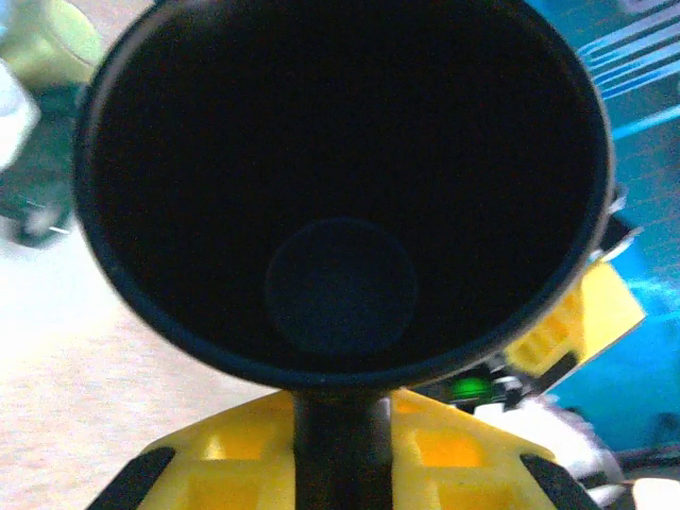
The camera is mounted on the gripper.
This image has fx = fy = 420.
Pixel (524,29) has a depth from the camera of 77 millimeters.
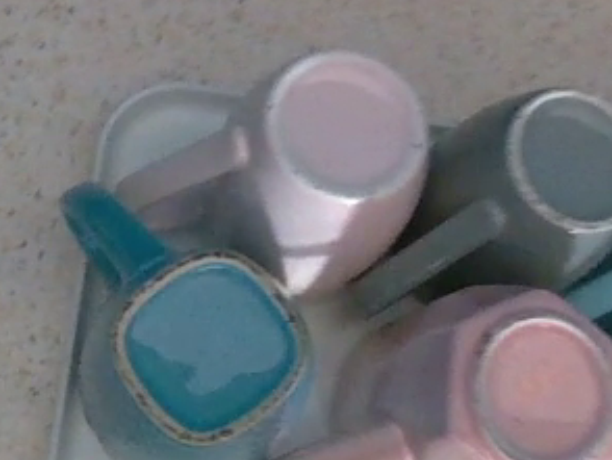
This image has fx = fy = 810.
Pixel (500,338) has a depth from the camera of 236 millimeters.
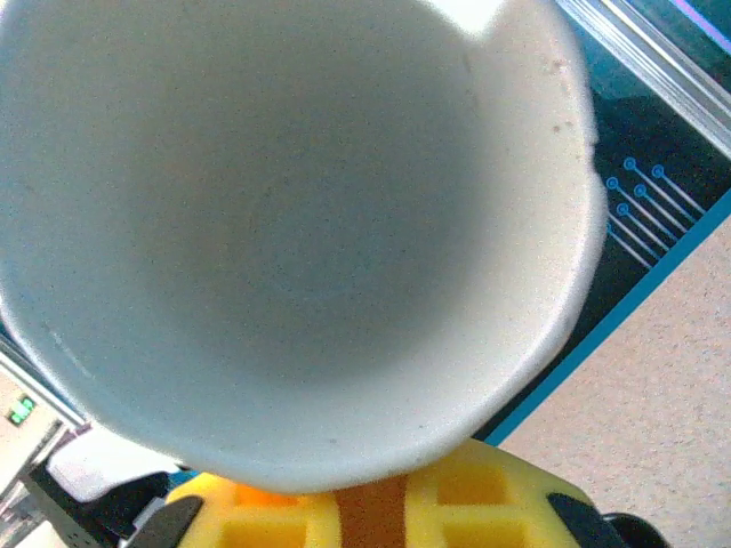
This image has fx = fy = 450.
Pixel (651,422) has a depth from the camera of 457 millimeters.
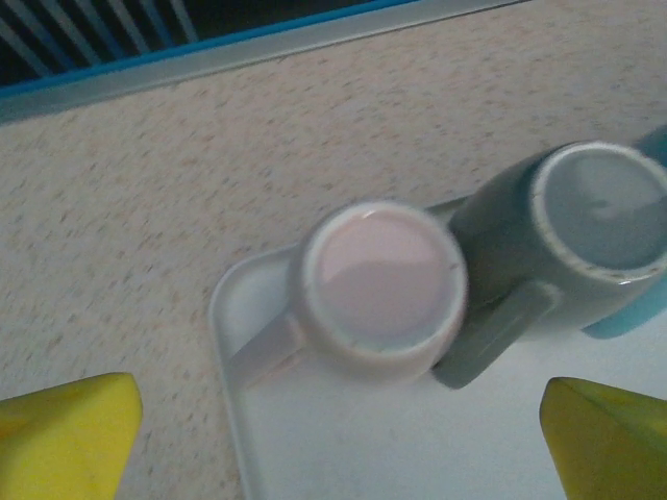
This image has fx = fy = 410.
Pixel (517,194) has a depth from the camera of 146 millimeters.
